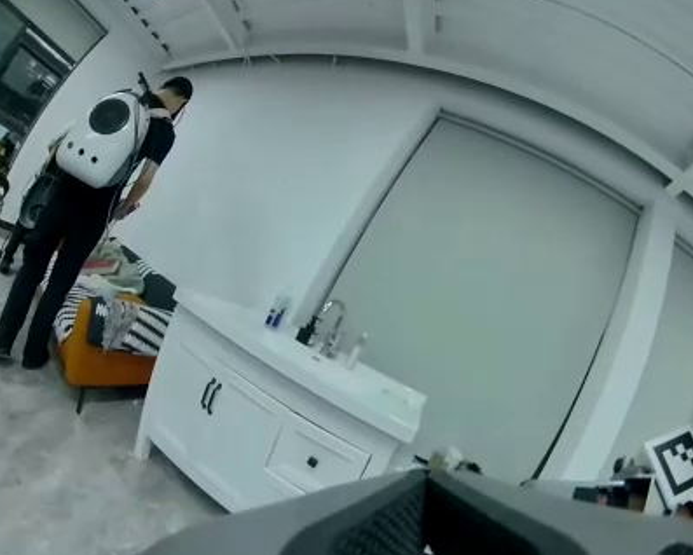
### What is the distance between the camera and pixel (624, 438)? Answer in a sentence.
Pixel (624, 438) sits about 72.6 centimetres away.

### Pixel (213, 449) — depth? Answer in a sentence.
It's 80.9 centimetres away.

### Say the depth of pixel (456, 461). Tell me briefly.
Depth: 98.0 centimetres.

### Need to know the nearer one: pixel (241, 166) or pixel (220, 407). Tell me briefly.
Pixel (220, 407), by the look of it.

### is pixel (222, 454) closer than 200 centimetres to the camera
Yes

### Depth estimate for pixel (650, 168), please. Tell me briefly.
Around 99.9 centimetres.

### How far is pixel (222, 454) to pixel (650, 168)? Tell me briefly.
275.2 centimetres or so.

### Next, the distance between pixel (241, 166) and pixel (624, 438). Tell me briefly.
roughly 296.9 centimetres

